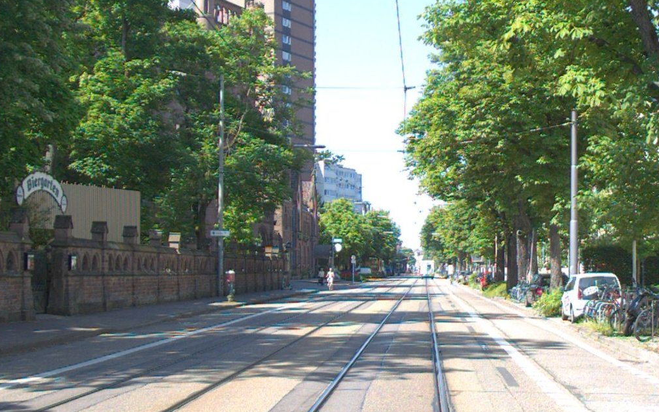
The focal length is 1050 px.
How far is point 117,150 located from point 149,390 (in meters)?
34.4

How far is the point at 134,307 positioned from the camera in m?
39.6

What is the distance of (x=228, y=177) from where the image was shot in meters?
61.4

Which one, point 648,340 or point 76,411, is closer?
point 76,411

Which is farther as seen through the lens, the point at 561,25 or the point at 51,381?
the point at 561,25

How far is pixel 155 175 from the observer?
5349 cm

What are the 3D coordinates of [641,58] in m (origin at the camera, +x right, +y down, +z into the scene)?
(6.32, -2.87, 20.96)

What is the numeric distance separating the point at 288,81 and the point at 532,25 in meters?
44.4

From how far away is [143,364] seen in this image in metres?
18.1

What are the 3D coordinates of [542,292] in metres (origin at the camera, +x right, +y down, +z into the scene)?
(8.71, 3.38, 42.54)

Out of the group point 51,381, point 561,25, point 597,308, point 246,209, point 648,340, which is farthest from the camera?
point 246,209

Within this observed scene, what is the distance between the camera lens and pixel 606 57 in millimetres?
19843

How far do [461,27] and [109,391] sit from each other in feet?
37.1

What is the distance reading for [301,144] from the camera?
64.0m

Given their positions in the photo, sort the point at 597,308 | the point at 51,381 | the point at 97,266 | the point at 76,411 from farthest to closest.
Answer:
the point at 97,266, the point at 597,308, the point at 51,381, the point at 76,411

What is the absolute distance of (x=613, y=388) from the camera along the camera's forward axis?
1372 cm

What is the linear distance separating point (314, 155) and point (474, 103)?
2448cm

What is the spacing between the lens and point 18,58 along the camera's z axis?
1070 inches

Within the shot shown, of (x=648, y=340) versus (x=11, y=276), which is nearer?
(x=648, y=340)

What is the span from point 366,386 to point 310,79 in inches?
2047

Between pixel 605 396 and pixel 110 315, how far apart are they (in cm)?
2408

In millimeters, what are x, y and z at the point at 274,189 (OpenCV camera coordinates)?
(-3101, -918, 61264)

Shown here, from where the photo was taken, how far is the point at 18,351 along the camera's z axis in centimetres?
2204
